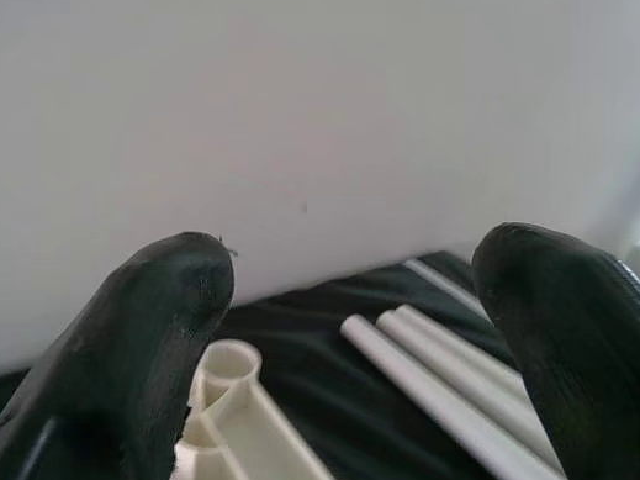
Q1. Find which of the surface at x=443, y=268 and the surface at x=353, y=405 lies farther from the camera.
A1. The surface at x=443, y=268 is farther.

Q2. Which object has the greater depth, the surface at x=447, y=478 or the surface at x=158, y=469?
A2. The surface at x=447, y=478.

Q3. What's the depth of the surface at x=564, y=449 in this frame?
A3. Maybe 7.3 cm.

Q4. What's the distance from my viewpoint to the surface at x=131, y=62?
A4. It's roughly 40.2 cm from the lens.

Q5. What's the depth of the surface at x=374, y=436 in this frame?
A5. Around 47.4 cm.

